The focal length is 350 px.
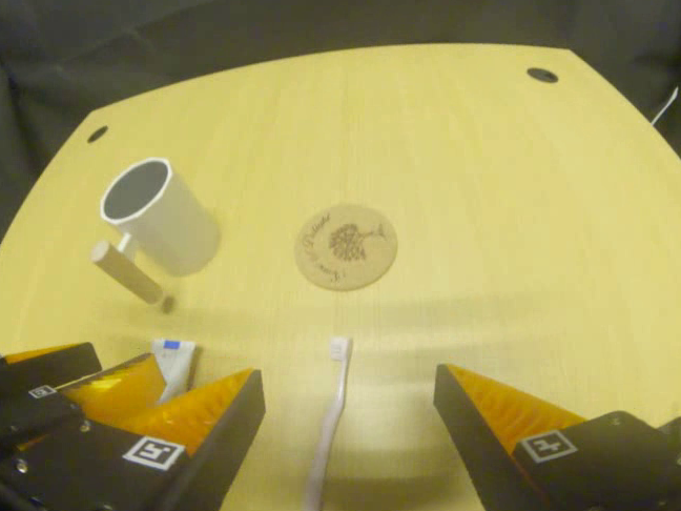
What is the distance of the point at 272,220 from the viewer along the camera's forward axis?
34.7 centimetres

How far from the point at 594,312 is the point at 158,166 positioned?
0.427 m

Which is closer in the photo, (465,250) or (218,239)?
(465,250)

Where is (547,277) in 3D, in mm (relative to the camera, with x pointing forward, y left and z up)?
(261, -183, -26)

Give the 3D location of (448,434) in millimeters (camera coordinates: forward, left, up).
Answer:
(208, -77, -152)

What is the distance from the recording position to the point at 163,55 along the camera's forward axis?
1.826 feet

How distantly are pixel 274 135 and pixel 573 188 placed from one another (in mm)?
393

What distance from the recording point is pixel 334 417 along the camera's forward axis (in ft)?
0.743

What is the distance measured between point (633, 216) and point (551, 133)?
170mm

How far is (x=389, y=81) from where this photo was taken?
474 millimetres

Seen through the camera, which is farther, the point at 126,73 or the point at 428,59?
the point at 126,73

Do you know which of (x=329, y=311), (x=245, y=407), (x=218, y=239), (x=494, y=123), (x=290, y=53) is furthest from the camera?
(x=290, y=53)

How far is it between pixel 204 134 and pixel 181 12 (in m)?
0.363

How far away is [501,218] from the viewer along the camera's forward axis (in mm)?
303

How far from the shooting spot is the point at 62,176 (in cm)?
51.0

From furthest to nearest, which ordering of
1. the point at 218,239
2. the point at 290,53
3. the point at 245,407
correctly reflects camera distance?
the point at 290,53, the point at 218,239, the point at 245,407

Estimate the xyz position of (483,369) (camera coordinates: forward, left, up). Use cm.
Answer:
(23.1, -10.9, -10.2)

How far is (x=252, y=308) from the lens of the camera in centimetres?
29.3

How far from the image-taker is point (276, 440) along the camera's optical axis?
224 millimetres

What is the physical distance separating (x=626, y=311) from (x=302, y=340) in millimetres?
295

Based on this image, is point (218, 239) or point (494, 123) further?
point (494, 123)

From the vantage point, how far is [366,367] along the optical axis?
0.819ft

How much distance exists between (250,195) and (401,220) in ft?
0.580
